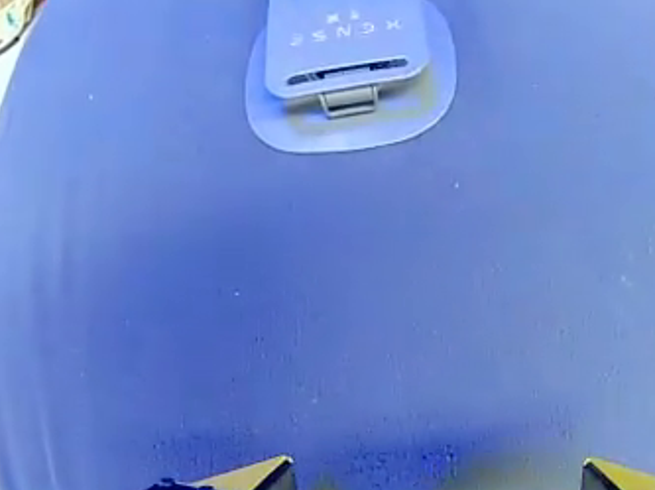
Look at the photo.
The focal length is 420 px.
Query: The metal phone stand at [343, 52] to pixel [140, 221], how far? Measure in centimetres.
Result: 10.1 centimetres
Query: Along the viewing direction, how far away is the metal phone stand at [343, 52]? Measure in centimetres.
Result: 13.8 centimetres
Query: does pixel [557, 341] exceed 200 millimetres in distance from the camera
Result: no
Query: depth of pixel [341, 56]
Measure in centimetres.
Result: 13.8 centimetres
